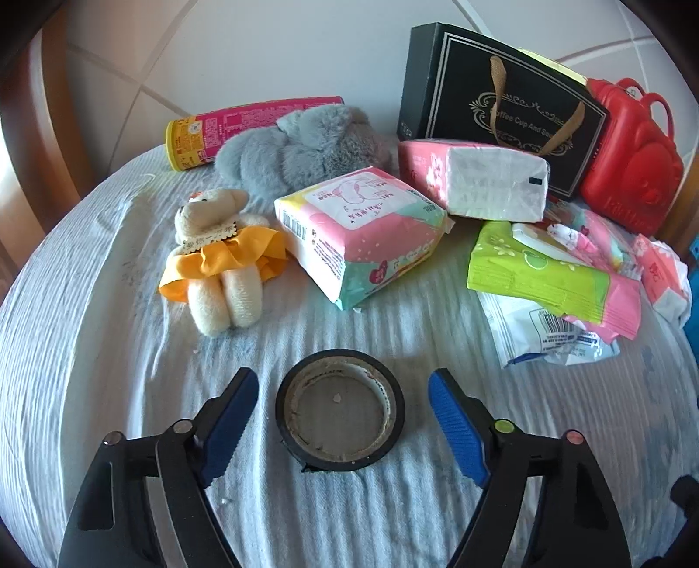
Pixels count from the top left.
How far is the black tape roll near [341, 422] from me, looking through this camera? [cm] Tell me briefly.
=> Looking through the camera, the black tape roll near [341, 422] is about 11.9 cm away.
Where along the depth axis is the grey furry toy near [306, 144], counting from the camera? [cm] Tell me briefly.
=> The estimated depth of the grey furry toy near [306, 144] from the camera is 18.3 cm.
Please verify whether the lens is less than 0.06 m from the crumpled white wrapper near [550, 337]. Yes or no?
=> no
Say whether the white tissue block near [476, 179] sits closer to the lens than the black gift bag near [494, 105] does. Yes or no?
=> yes
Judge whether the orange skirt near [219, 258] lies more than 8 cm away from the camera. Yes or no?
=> yes
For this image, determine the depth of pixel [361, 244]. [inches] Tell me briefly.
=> Along the camera's viewing axis, pixel [361, 244] is 5.0 in out.
